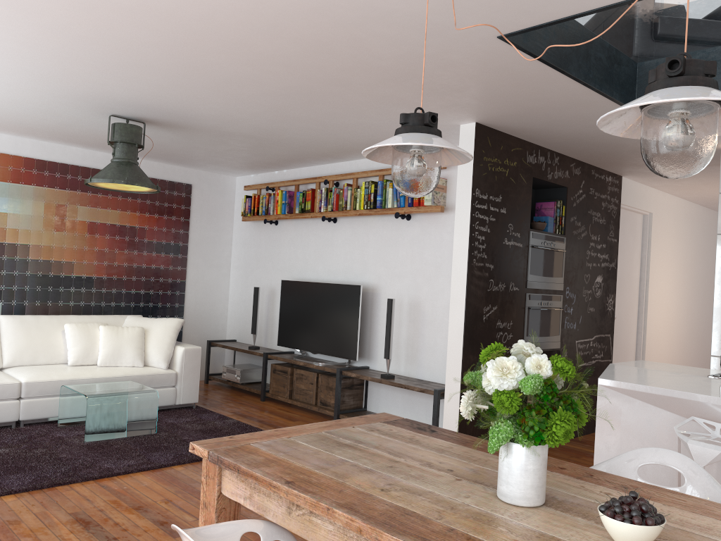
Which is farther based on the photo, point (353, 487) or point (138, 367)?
point (138, 367)

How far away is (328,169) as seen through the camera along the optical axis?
21.3 ft

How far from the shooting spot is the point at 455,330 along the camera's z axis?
454cm

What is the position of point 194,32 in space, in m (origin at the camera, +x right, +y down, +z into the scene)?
(-0.83, -1.19, 3.12)

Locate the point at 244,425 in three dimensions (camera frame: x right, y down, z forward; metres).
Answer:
(-0.99, 1.32, 5.33)

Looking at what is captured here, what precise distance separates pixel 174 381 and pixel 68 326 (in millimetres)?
1052

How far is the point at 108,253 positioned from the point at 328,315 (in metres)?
2.54

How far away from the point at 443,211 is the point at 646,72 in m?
1.86

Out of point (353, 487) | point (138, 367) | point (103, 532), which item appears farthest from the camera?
point (138, 367)

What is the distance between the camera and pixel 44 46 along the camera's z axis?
11.4 ft

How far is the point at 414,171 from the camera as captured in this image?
2020mm

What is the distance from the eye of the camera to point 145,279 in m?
6.98

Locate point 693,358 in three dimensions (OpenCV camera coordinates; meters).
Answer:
(4.17, 1.11, 7.81)

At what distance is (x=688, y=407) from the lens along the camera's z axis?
9.98 feet

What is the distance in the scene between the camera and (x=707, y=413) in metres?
2.99

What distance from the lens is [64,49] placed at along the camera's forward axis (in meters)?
3.50

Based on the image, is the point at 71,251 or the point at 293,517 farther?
the point at 71,251

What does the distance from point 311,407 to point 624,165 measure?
3.67m

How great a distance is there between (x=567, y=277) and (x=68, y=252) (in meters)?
4.90

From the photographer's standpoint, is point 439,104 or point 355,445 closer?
point 355,445

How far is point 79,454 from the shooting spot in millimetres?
4240

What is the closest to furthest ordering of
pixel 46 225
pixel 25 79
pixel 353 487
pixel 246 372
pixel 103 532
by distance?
pixel 353 487, pixel 103 532, pixel 25 79, pixel 46 225, pixel 246 372

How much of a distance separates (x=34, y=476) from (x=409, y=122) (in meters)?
3.22
